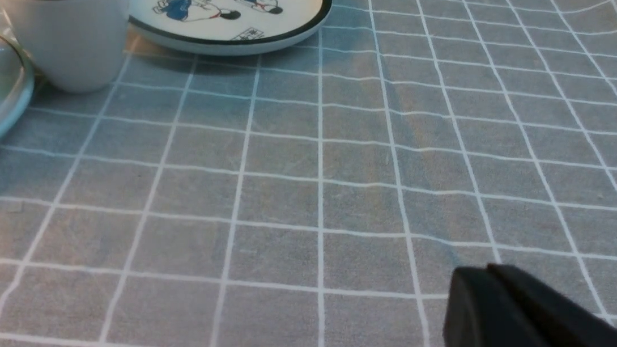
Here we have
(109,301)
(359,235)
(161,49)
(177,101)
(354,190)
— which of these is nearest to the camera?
(109,301)

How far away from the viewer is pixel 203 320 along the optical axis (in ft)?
0.791

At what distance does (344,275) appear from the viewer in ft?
0.880

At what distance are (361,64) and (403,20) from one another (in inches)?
3.72

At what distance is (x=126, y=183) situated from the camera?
29.7cm

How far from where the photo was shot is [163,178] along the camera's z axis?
30.3 centimetres

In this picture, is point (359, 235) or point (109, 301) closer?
point (109, 301)

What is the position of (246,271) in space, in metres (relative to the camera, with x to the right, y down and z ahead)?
(-0.032, 0.050, 0.263)

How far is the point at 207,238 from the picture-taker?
275 millimetres

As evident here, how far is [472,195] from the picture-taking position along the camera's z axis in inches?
12.70

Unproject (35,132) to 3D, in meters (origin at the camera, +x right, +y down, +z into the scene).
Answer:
(-0.170, -0.026, 0.318)

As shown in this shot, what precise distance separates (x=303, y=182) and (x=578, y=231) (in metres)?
0.167

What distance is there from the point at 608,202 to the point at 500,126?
0.283 feet

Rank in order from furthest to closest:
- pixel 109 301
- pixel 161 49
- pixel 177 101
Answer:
pixel 161 49 > pixel 177 101 > pixel 109 301

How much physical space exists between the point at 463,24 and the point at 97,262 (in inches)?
15.33

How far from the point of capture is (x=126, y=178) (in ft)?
0.982

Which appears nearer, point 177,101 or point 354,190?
point 354,190

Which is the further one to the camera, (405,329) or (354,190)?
(354,190)

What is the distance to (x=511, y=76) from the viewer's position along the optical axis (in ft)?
1.415

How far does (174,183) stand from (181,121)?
0.059m

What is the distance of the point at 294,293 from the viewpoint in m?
0.257

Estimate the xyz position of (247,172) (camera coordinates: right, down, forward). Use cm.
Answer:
(-3.7, -0.1, 31.5)

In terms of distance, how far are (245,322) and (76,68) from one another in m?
0.200
